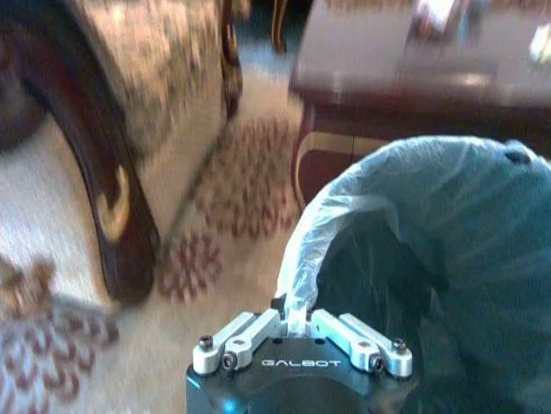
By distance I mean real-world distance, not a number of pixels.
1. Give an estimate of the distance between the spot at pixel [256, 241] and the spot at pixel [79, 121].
roughly 55.4 cm
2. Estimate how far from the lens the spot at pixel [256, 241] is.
roughly 95.4 cm
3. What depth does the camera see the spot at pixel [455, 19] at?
roughly 53.8 cm
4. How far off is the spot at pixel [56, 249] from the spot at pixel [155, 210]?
roughly 24.7 cm
